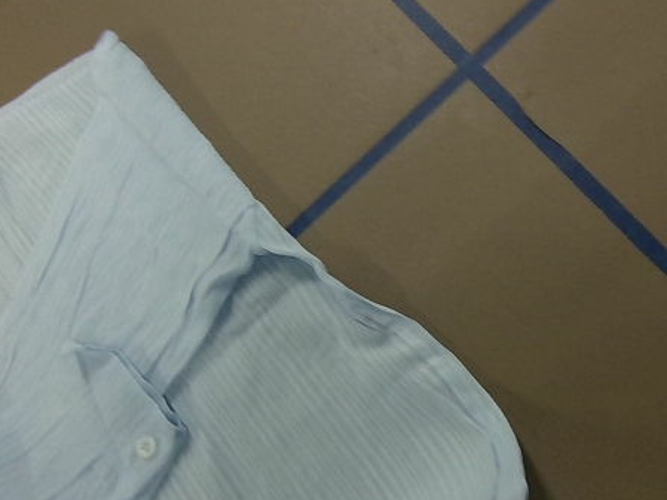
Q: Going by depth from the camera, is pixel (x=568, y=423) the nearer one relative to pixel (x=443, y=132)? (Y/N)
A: Y
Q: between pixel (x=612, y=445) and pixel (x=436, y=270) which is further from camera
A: pixel (x=436, y=270)
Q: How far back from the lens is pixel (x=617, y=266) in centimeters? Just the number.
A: 33.8
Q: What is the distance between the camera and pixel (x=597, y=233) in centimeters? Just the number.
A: 34.5
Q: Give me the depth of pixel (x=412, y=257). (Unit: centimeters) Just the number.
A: 38.1
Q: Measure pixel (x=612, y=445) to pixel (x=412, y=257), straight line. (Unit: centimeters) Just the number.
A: 14.2
